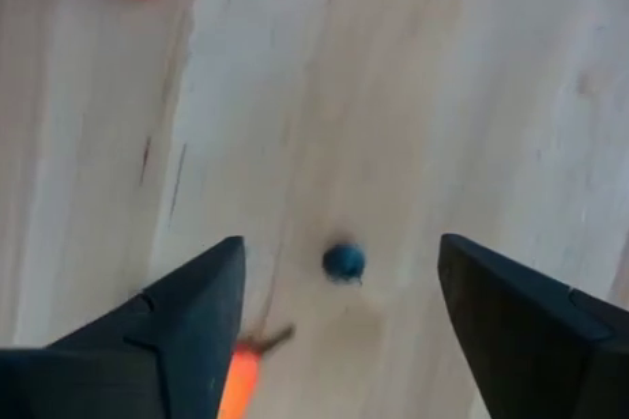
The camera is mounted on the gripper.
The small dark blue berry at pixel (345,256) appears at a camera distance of 16.4 centimetres.
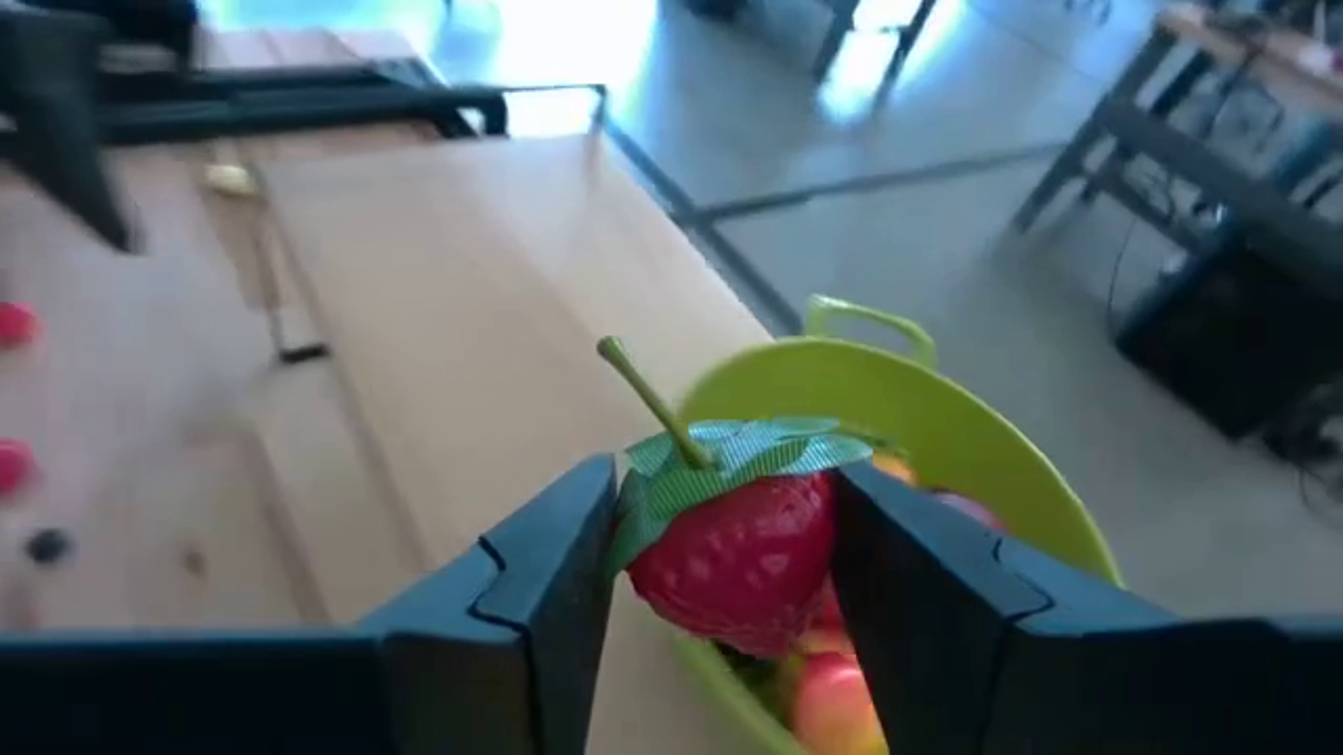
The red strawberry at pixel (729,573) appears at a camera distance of 9.0 centimetres.
